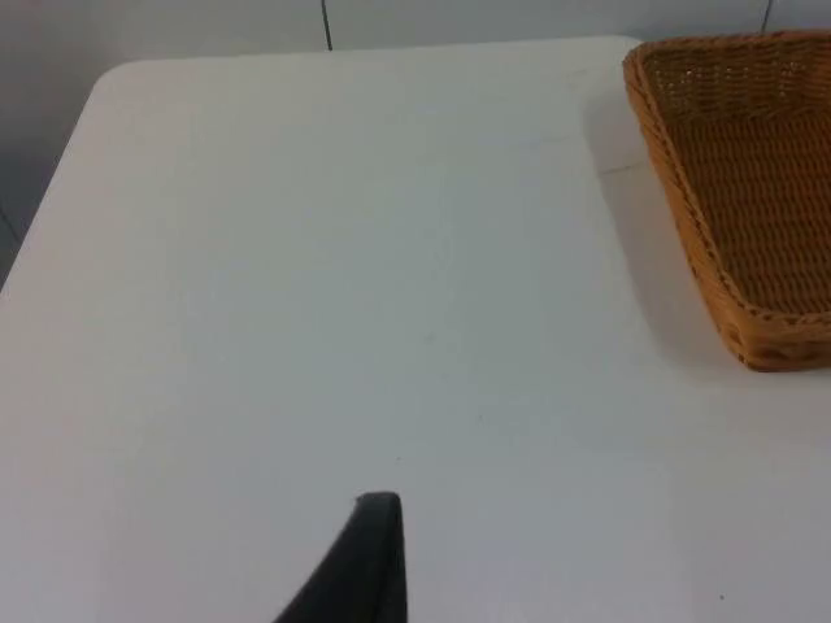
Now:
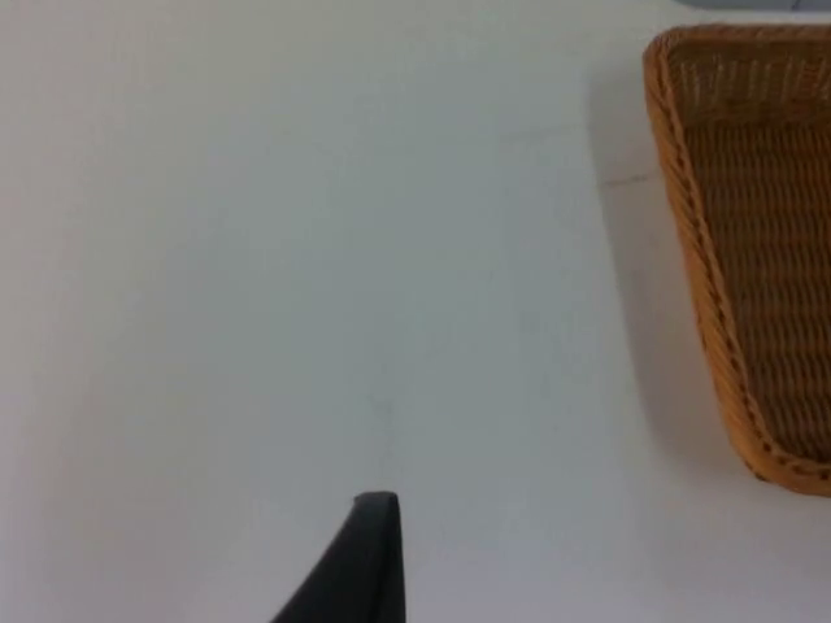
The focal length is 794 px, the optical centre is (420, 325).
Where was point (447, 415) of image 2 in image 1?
[476, 335]
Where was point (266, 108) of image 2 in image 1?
[319, 138]
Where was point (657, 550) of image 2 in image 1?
[664, 422]
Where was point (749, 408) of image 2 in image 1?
[725, 281]
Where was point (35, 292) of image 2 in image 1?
[134, 268]
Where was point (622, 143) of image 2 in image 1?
[614, 143]
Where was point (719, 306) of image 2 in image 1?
[696, 218]
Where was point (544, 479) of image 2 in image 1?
[562, 375]
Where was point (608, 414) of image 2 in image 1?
[614, 327]
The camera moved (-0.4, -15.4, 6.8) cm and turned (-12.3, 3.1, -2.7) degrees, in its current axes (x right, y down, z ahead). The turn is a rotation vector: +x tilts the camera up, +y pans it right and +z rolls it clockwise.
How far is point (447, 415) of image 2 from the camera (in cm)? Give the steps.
In image 1: (476, 335)
Lens distortion: small
Corrected for the turn = (476, 335) rotated by (12.3, -3.1, 2.7) degrees = (437, 164)
Disparity in y = 164 - 415 = -251 px
Pixels from centre = 164 - 325 = -161 px
Depth = (focal length * move down - pixels from centre * move ahead) / disparity = (794 * (-15.4) - (-161) * 6.8) / (-251) = (-12227.6 - (-1094.8)) / (-251) = -11132.8 / (-251) = 44.4 cm
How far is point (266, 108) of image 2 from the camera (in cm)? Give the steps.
In image 1: (319, 138)
Lens distortion: small
Corrected for the turn = (319, 138) rotated by (12.3, -3.1, 2.7) degrees = (279, -63)
Disparity in y = -63 - 108 = -171 px
Pixels from centre = -63 - 325 = -388 px
Depth = (focal length * move down - pixels from centre * move ahead) / disparity = (794 * (-15.4) - (-388) * 6.8) / (-171) = (-12227.6 - (-2638.4)) / (-171) = -9589.2 / (-171) = 56.1 cm
